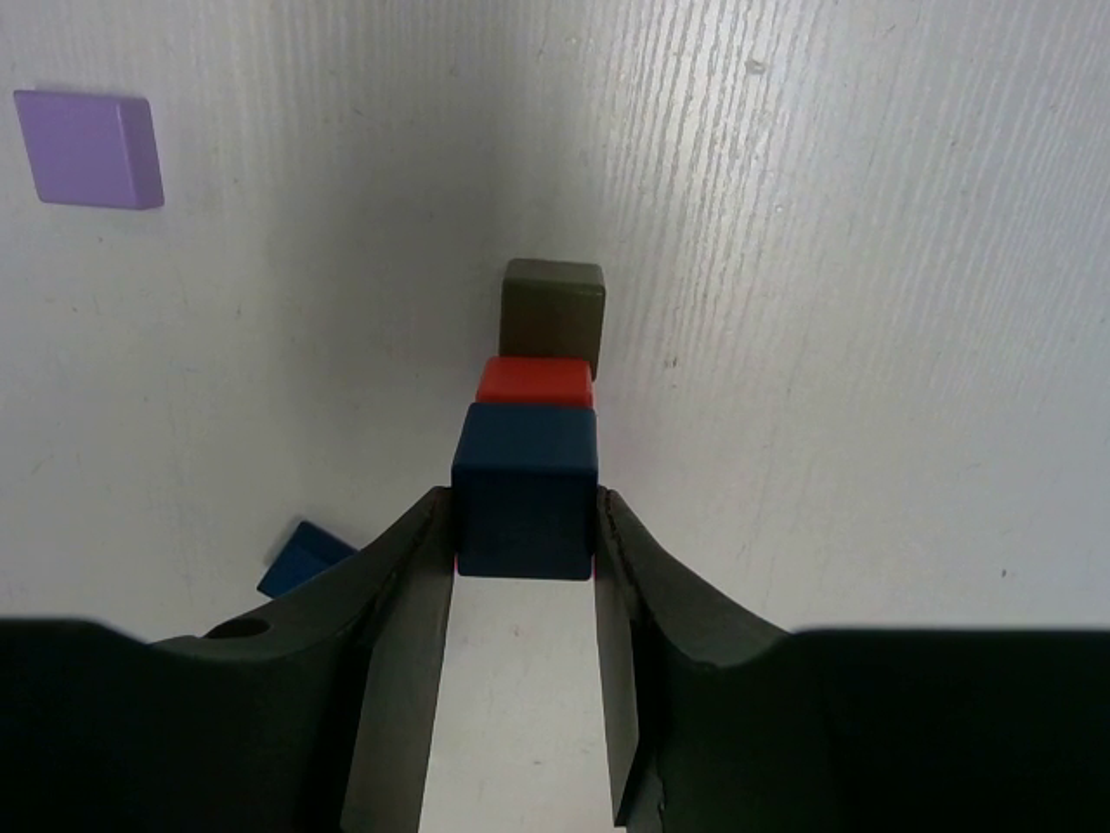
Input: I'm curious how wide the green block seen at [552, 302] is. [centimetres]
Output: Approx. 2.8 cm
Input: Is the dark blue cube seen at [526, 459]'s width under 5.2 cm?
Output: Yes
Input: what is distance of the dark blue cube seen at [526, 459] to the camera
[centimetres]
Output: Approx. 13.8 cm
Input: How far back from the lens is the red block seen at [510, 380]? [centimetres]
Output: Approx. 17.6 cm
